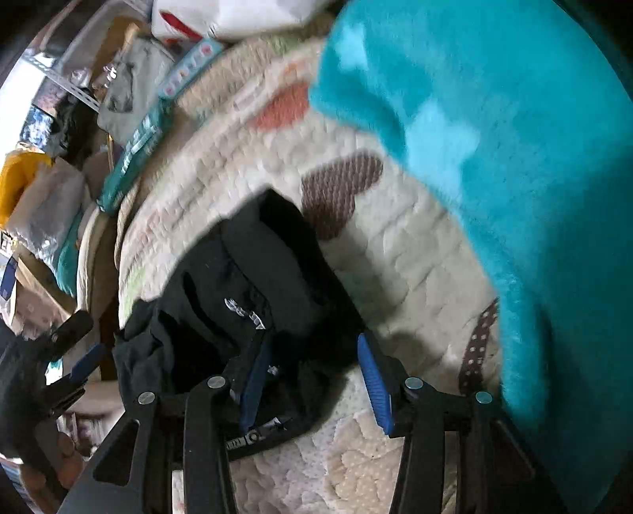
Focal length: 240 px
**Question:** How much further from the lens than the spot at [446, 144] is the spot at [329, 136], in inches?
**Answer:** Roughly 4.5 inches

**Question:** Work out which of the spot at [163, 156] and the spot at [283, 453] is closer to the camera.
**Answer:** The spot at [283, 453]

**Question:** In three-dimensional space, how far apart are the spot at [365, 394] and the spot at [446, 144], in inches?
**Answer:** Roughly 5.6 inches

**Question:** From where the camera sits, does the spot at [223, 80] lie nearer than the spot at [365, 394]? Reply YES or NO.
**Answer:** NO

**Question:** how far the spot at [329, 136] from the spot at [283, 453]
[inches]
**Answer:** Roughly 10.6 inches

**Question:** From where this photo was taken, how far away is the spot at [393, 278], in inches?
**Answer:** Roughly 5.6 inches

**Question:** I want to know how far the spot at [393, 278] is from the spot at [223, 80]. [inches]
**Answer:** Roughly 21.7 inches

